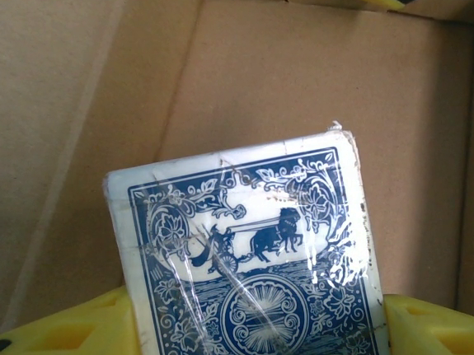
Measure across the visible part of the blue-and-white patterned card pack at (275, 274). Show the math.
Actual size ≈ 6.3 cm
Edge pixels: (133, 303), (375, 255)
Size in the image = √((375 − 133)² + (303 − 255)²) = 247 px
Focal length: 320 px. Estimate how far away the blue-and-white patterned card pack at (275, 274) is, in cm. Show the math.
Distance from the camera = focal length × actual size ÷ size in the image = 320 × 6.3 ÷ 247 = 8.2 cm
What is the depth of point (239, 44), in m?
0.187
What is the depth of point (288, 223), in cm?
8.0
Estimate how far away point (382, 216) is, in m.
0.160
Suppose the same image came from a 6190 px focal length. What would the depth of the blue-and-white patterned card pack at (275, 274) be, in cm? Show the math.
Distance from the camera = focal length × actual size ÷ size in the image = 6190 × 6.3 ÷ 247 = 157.9 cm
